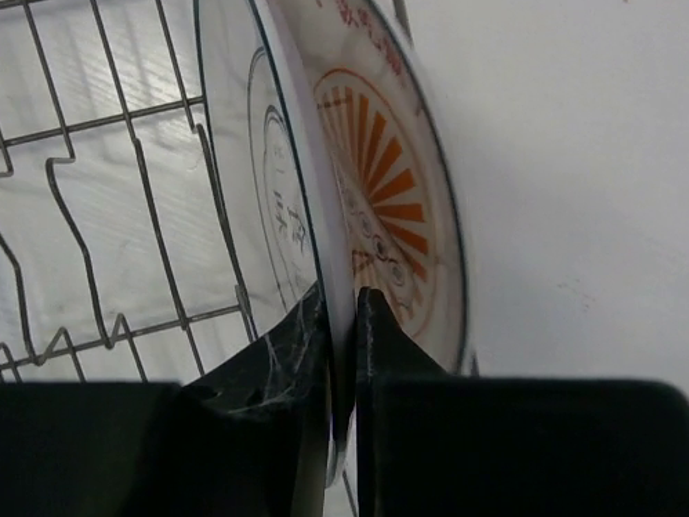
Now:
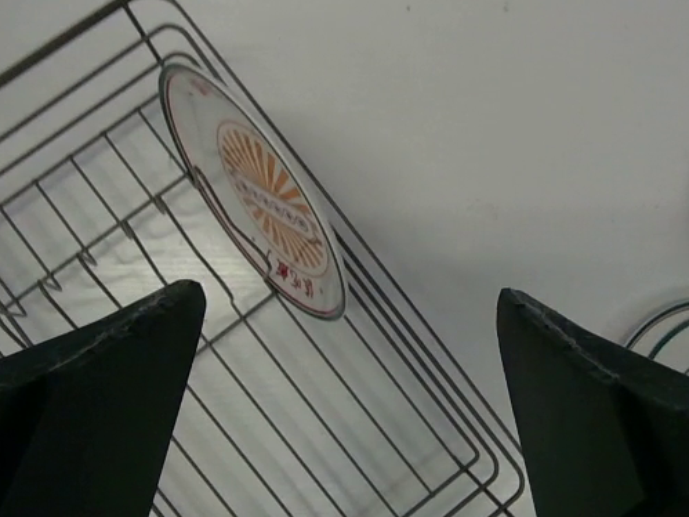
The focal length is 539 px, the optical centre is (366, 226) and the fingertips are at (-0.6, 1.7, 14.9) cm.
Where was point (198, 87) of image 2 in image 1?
[341, 6]
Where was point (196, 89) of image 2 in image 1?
[336, 5]
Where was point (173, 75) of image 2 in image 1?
out of view
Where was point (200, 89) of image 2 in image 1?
[345, 10]
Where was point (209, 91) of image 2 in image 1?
[360, 24]
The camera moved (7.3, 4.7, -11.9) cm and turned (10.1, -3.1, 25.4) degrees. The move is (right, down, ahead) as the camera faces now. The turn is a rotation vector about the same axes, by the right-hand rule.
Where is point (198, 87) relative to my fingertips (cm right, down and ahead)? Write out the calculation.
Same point in image 1: (341, 6)
Lens distortion: small
Without the rotation = (341, 6) rotated by (-10.1, 3.1, -25.4) degrees = (303, 132)
Shift in x = 303 - 198 = 105 px
Pixels from centre = 303 - 366 = -63 px
Depth = (focal length * move right - pixels from centre * move ahead) / shift = (539 * 7.3 - (-63) * (-11.9)) / 105 = (3934.7 - 749.7) / 105 = 3185 / 105 = 30.3 cm
Right of the camera = (x - centre x) * depth / focal length = (198 - 366) * 30.3 / 539 = -9.4 cm
Down from the camera = (y - centre y) * depth / focal length = (87 - 226) * 30.3 / 539 = -7.8 cm
From the fingertips = (right, down, depth) - fingertips = (-9.4, -7.8, 30.3) - (-0.6, 1.7, 14.9) = (-8.8, -9.5, 15.4) cm
Between the fingers? no
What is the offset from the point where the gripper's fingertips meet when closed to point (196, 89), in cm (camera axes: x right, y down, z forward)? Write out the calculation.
Same point in image 1: (336, 5)
Lens distortion: small
Without the rotation = (336, 5) rotated by (-10.1, 3.1, -25.4) degrees = (298, 133)
Shift in x = 298 - 196 = 102 px
Pixels from centre = 298 - 366 = -68 px
Depth = (focal length * move right - pixels from centre * move ahead) / shift = (539 * 7.3 - (-68) * (-11.9)) / 102 = (3934.7 - 809.2) / 102 = 3125.5 / 102 = 30.6 cm
Right of the camera = (x - centre x) * depth / focal length = (196 - 366) * 30.6 / 539 = -9.7 cm
Down from the camera = (y - centre y) * depth / focal length = (89 - 226) * 30.6 / 539 = -7.8 cm
From the fingertips = (right, down, depth) - fingertips = (-9.7, -7.8, 30.6) - (-0.6, 1.7, 14.9) = (-9.1, -9.5, 15.7) cm
Between the fingers? no
